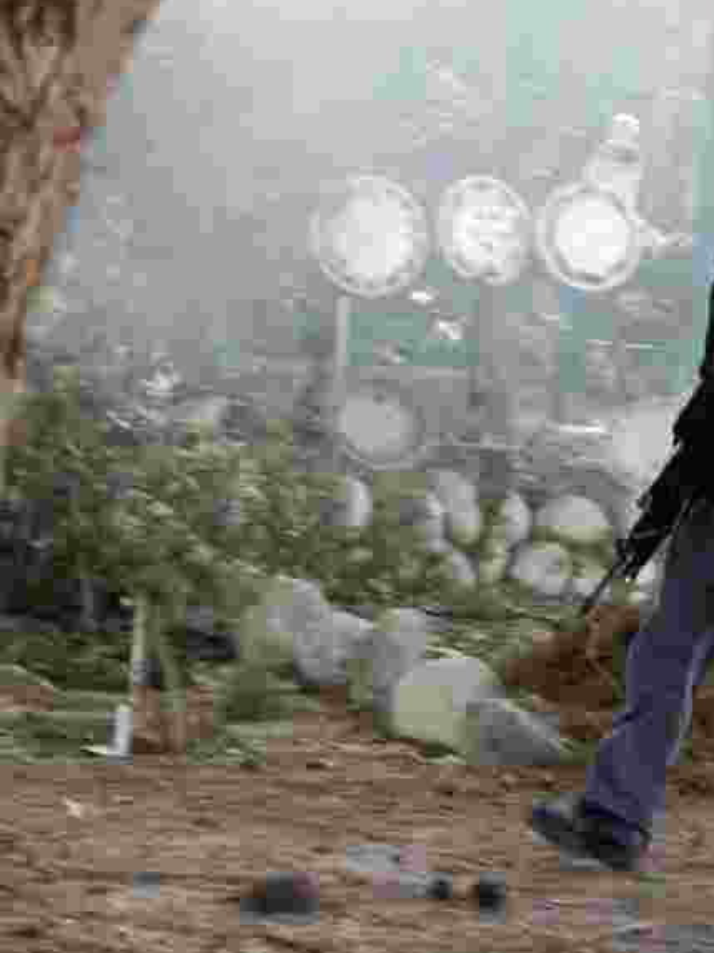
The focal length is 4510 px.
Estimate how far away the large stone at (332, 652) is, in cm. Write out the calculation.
Edge pixels: (344, 610), (311, 684)
True size ≈ 26.2 cm
Apparent size = √((344 - 311)² + (684 - 610)²) = 81 px
Depth = focal length × true size / apparent size = 4510 × 26.2 / 81 = 1458.8 cm
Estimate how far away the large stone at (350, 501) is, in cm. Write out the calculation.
Edge pixels: (350, 474), (350, 528)
True size ≈ 22.3 cm
Apparent size = 528 - 474 = 54 px
Depth = focal length × true size / apparent size = 4510 × 22.3 / 54 = 1862.5 cm
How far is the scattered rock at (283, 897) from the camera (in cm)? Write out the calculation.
Edge pixels: (239, 900), (318, 900)
True size ≈ 15.8 cm
Apparent size = 318 - 239 = 79 px
Depth = focal length × true size / apparent size = 4510 × 15.8 / 79 = 902.0 cm
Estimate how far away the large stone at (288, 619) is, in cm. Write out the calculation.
Edge pixels: (240, 611), (329, 611)
True size ≈ 29.6 cm
Apparent size = 329 - 240 = 89 px
Depth = focal length × true size / apparent size = 4510 × 29.6 / 89 = 1500.0 cm
